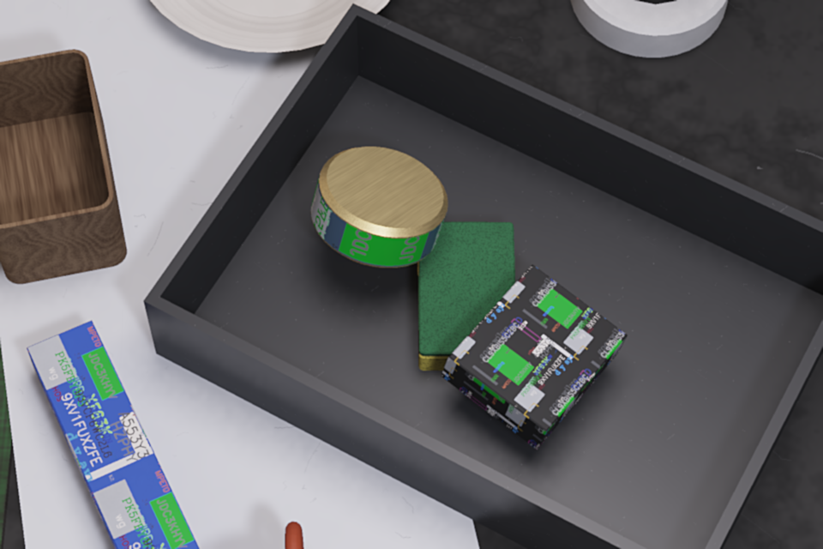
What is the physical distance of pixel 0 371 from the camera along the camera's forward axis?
6.510 ft

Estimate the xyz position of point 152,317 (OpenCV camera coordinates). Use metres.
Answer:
(-0.163, 0.027, 1.222)

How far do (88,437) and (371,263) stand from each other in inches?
8.16

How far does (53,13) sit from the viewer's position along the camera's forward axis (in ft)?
4.592

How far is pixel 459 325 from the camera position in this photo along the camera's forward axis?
1250 mm

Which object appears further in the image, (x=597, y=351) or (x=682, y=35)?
(x=682, y=35)

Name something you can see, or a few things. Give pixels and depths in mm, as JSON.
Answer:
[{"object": "can", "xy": [379, 207], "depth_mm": 1232}]

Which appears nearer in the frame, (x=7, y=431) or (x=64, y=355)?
(x=64, y=355)

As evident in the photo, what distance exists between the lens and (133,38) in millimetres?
1390

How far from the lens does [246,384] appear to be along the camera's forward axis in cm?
123.2

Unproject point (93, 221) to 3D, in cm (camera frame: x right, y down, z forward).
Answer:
(-20.4, -3.4, 124.7)

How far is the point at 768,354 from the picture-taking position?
4.178 feet

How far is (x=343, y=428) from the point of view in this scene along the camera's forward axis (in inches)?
47.52

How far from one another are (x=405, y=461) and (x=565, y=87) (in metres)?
0.324

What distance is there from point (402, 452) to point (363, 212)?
0.505 feet

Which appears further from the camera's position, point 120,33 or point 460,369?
point 120,33

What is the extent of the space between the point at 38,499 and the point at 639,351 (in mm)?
398

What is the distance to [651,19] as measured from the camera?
4.463 feet
